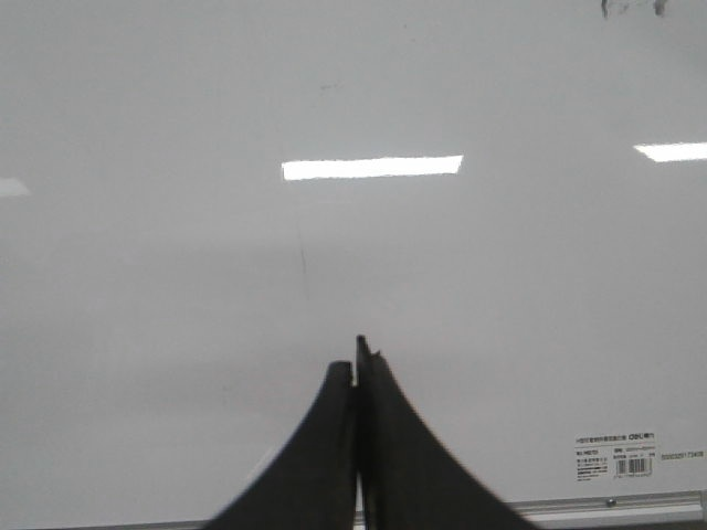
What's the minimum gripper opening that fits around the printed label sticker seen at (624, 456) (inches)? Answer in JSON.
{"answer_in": 1.0}

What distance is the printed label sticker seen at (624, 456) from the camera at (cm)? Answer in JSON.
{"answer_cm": 32.5}

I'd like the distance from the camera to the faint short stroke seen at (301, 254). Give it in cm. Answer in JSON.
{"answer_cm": 30.8}

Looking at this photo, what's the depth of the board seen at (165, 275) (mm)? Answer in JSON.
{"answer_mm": 307}

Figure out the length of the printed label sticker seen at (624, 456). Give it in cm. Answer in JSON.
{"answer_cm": 5.0}

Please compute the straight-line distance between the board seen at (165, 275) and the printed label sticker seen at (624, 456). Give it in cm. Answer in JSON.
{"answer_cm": 28.8}

